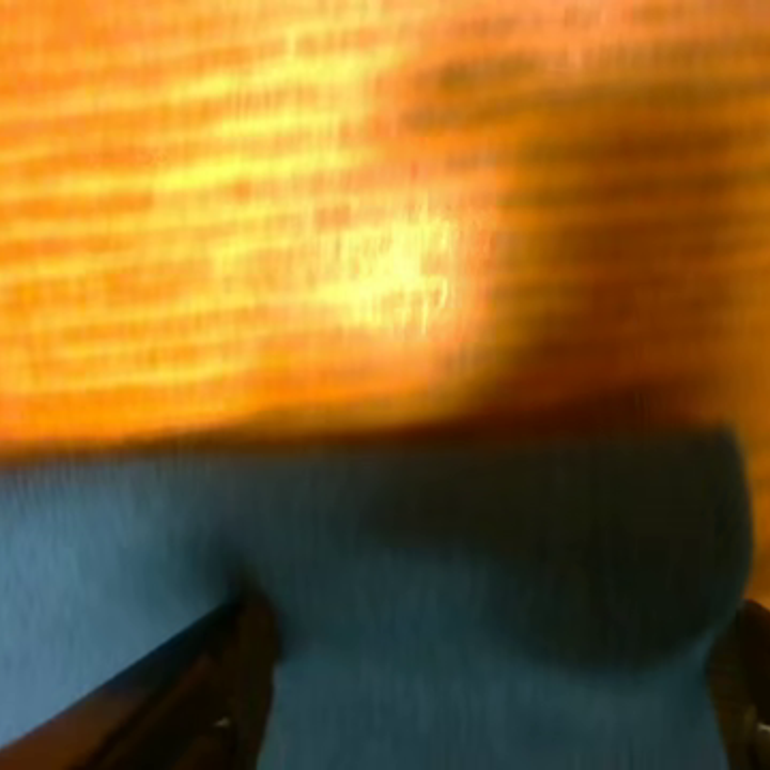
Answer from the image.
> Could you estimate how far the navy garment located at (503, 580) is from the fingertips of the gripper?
8 millimetres.
